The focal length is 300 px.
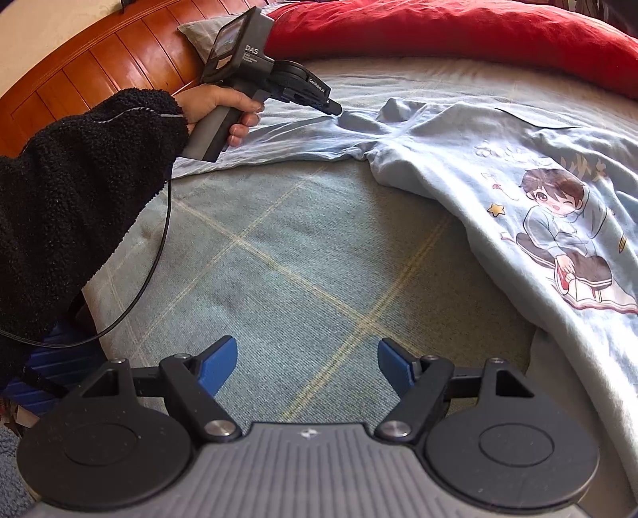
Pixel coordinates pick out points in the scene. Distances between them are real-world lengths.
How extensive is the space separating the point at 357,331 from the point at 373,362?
2.4cm

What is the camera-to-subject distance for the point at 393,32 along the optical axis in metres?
0.492

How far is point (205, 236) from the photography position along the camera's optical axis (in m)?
0.308

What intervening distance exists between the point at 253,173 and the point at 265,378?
0.877ft

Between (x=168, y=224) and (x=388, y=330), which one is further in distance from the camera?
(x=168, y=224)

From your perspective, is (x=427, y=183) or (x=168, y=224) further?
(x=168, y=224)

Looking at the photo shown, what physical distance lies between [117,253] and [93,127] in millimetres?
244

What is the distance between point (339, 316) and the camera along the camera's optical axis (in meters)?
0.199

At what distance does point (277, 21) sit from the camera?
741mm

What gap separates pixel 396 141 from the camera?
0.949ft

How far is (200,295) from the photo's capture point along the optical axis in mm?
257

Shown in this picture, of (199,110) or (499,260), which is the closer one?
(499,260)

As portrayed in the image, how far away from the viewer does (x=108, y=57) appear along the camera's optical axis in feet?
2.269

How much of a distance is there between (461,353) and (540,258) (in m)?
0.084

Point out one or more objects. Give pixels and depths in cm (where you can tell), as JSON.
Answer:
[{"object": "black cable", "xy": [163, 240]}, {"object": "grey-green checked woven blanket", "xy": [303, 255], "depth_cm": 24.7}, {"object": "black fleece sleeve", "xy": [76, 187]}, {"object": "polished wooden headboard", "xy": [92, 68]}]

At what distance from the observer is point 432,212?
225mm

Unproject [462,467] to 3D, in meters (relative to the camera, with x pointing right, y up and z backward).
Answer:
(0.029, -0.036, -0.041)

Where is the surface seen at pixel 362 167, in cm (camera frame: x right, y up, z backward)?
(5.5, 11.1, -29.4)
